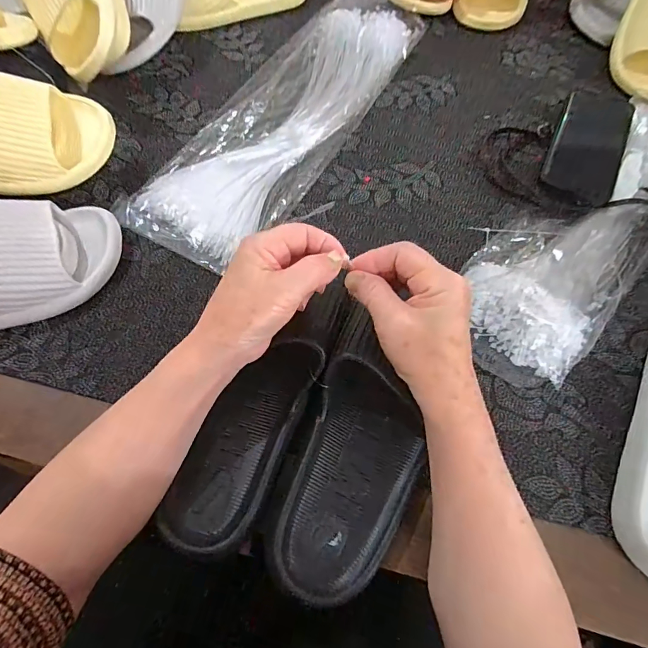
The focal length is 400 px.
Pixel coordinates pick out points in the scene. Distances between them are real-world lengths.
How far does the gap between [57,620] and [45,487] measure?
87 mm

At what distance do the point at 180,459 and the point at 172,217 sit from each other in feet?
0.81

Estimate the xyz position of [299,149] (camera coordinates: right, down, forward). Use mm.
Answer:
(-31, -204, 485)

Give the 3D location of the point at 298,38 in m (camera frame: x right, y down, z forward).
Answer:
(-0.037, -0.380, 0.558)

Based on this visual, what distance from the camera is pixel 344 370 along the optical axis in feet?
1.09

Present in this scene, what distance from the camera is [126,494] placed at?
26.7cm

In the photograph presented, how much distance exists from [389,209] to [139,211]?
0.886ft

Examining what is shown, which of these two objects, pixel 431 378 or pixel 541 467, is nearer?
pixel 431 378

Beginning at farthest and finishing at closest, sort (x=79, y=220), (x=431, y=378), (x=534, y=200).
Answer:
(x=534, y=200) > (x=79, y=220) > (x=431, y=378)

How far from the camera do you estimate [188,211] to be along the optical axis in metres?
0.41

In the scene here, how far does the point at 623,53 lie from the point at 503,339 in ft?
1.56

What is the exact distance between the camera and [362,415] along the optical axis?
12.99 inches

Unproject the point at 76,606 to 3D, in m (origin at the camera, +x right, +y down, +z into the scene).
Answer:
(-0.174, 0.197, 0.260)

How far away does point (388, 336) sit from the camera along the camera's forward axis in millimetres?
269

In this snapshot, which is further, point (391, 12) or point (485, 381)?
point (391, 12)

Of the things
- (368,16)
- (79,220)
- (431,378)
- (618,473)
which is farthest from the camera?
(368,16)

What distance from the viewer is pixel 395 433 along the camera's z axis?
326 mm

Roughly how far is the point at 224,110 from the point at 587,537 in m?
0.57

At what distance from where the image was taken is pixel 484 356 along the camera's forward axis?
39.1cm

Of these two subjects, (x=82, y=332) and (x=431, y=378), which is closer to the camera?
(x=431, y=378)

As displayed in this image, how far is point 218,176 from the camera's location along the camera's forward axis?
1.448 feet

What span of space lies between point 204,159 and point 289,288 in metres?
0.28

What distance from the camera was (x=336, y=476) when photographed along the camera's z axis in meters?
0.31
